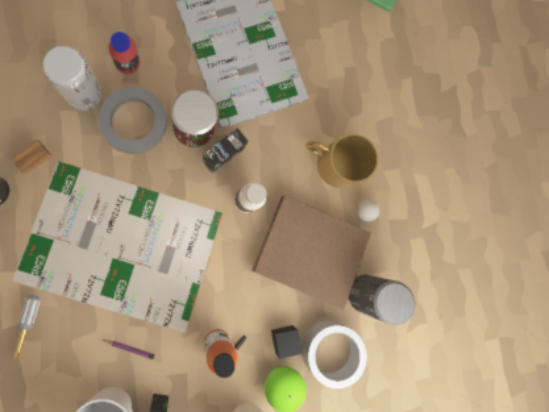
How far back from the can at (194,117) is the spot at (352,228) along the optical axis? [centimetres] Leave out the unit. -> 12.0
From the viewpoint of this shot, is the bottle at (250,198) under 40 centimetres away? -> no
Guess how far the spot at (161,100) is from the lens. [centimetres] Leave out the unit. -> 80.0
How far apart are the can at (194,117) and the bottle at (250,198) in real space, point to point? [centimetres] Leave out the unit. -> 15.4
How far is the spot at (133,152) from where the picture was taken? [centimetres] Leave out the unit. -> 76.6
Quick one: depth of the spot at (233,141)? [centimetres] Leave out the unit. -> 73.8
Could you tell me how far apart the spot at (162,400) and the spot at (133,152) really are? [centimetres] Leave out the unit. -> 40.4
